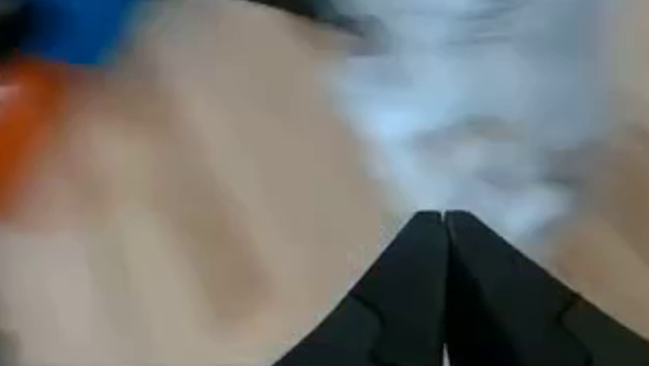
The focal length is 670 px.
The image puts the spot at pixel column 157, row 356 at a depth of 38.2 centimeters.
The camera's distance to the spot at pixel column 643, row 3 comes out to 24.6 centimeters.
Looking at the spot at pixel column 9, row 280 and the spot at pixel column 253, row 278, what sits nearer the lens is the spot at pixel column 253, row 278.
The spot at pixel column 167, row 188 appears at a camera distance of 42.7 centimeters.
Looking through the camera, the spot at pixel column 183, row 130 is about 43.4 centimeters away.
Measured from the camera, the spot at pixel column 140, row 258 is 42.1 centimeters away.
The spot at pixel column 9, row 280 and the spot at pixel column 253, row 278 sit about 26.6 centimeters from each other.
